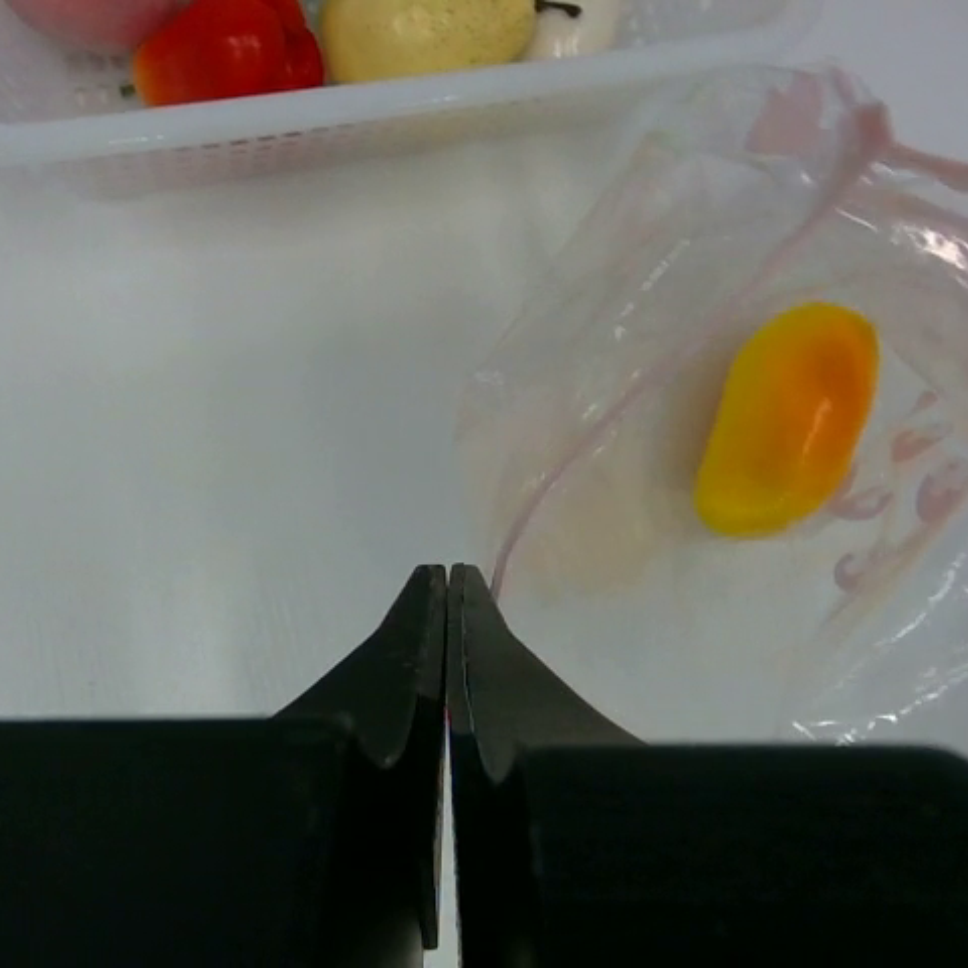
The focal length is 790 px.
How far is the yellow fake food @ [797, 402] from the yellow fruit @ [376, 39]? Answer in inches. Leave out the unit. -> 8.8
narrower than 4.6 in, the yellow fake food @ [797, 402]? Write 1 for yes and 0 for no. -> 1
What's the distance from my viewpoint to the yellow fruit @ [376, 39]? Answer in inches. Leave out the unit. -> 12.2
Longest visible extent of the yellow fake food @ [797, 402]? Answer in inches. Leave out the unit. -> 4.0
